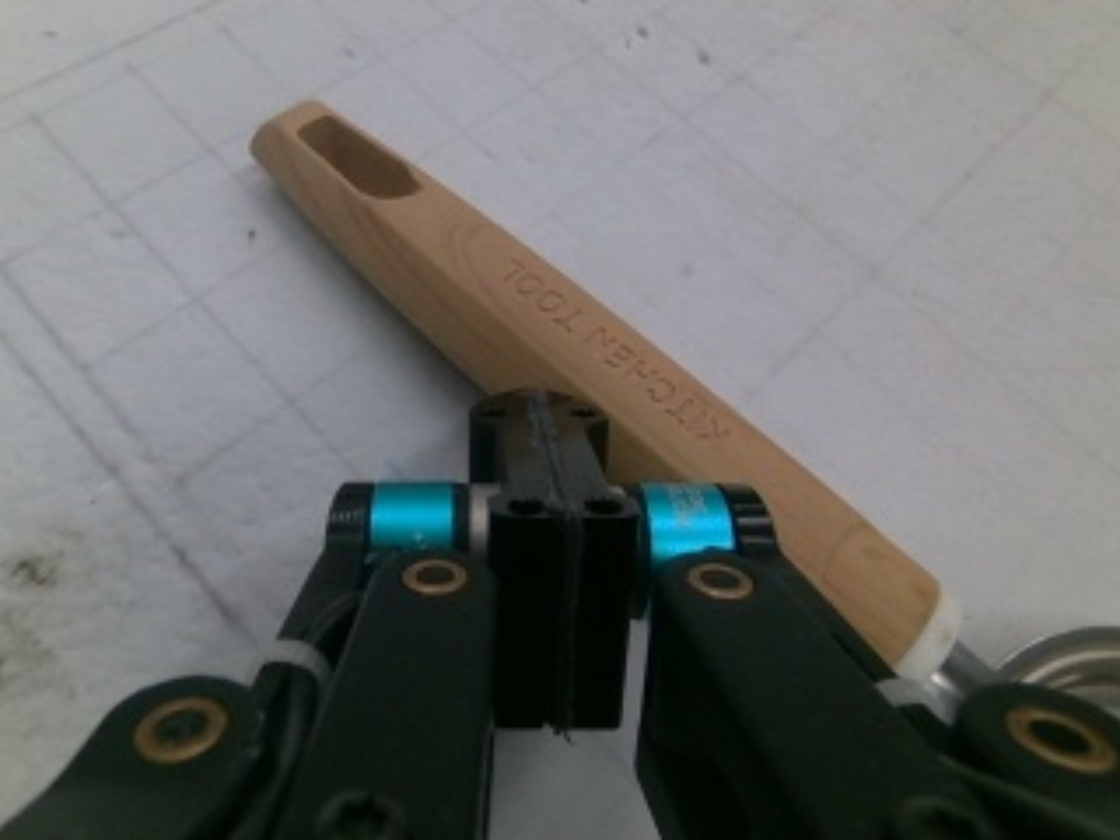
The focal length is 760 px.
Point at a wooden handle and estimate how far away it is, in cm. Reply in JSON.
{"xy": [505, 316], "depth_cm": 9.6}
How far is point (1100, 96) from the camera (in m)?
0.175
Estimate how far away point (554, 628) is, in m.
0.077
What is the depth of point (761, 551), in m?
0.080
